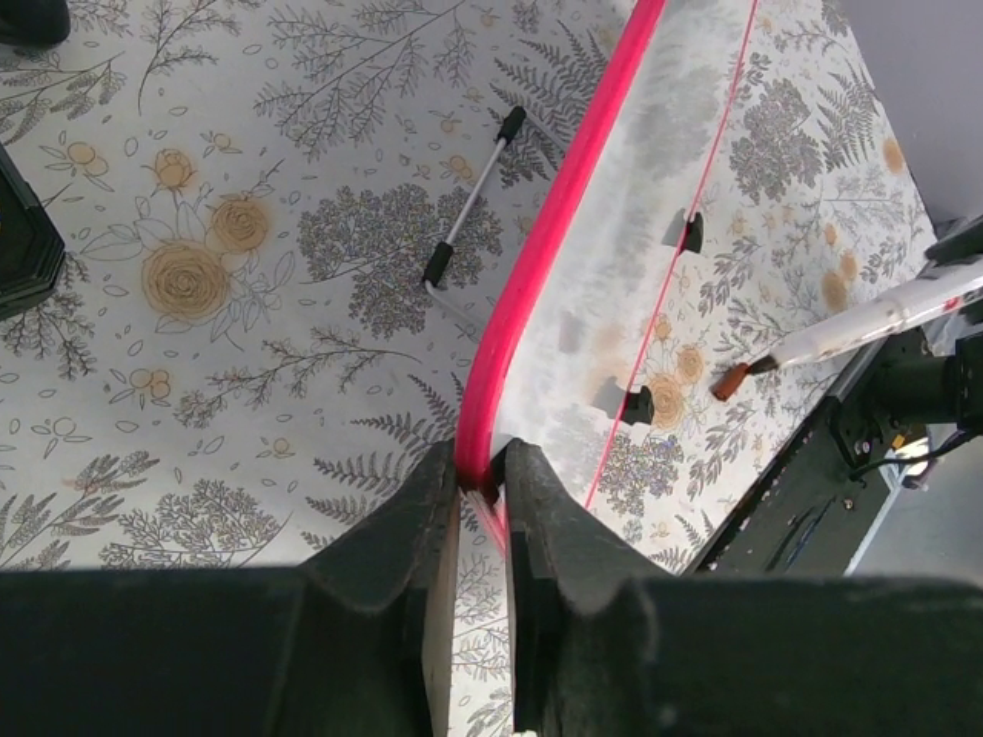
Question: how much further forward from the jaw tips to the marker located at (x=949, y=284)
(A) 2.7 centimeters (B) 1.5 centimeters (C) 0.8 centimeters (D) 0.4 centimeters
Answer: A

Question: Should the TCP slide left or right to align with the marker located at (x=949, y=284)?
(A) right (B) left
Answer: A

